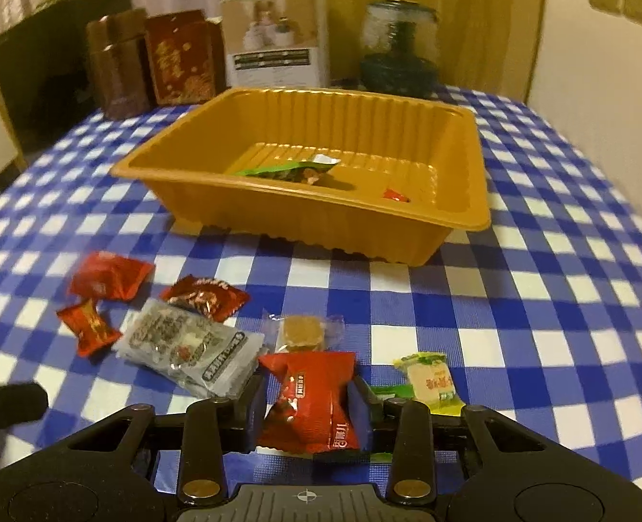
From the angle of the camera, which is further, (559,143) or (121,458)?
(559,143)

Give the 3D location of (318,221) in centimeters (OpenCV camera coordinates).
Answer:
(-0.2, -2.7, 24.1)

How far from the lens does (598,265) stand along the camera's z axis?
25.7cm

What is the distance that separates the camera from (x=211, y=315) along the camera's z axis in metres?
0.21

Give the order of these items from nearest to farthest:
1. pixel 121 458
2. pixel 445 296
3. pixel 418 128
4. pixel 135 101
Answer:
pixel 121 458, pixel 445 296, pixel 418 128, pixel 135 101

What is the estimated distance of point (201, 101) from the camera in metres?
0.54

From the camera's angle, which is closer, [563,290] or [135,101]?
[563,290]

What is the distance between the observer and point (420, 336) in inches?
8.20

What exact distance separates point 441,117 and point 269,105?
0.622 feet

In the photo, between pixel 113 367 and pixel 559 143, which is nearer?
pixel 113 367

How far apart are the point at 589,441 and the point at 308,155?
14.31 inches

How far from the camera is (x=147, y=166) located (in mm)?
275

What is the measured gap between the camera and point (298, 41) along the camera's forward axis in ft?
1.43

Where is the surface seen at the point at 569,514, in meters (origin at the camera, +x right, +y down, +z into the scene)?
(0.044, 0.041, 0.039)

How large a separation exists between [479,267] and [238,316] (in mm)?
178

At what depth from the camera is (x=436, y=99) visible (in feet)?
1.82

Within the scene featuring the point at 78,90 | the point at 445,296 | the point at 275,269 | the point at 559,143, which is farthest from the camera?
the point at 78,90

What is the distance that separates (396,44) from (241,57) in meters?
0.22

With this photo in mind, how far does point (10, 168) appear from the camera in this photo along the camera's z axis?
1.09m

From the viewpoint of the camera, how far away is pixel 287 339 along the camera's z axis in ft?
0.65

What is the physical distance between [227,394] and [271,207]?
12.9 cm

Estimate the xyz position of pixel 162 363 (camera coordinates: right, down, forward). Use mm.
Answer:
(-85, 53, 173)

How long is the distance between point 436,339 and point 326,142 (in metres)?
0.26
